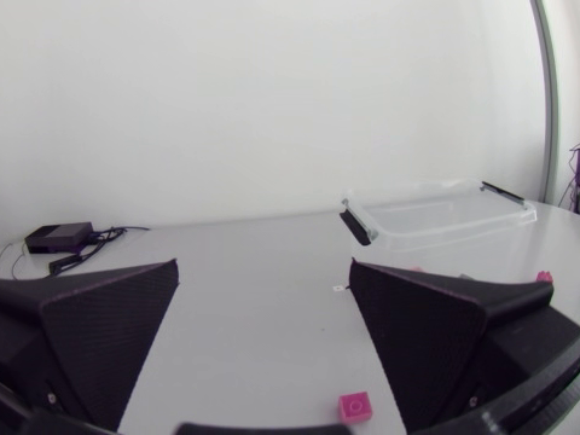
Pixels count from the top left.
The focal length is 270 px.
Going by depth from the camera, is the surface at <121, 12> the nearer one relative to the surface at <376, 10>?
yep

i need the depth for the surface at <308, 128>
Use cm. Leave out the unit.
74.2

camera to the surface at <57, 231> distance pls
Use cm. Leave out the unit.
62.3

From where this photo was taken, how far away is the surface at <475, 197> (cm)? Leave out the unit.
42.6

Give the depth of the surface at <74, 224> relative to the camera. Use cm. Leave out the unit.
67.8

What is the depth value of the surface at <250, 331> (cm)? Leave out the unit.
38.4

